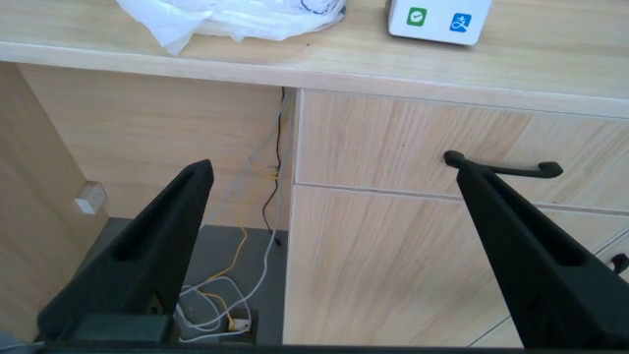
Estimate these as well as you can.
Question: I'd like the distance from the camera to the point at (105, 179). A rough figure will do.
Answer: 1.19 m

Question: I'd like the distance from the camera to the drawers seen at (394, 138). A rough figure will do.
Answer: 0.33 m

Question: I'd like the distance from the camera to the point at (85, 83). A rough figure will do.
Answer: 0.91 m

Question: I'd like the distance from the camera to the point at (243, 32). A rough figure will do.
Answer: 0.28 m

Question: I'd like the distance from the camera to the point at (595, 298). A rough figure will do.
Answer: 0.07 m

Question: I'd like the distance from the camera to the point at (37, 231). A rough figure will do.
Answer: 0.99 m

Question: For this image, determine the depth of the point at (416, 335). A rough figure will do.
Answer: 0.74 m

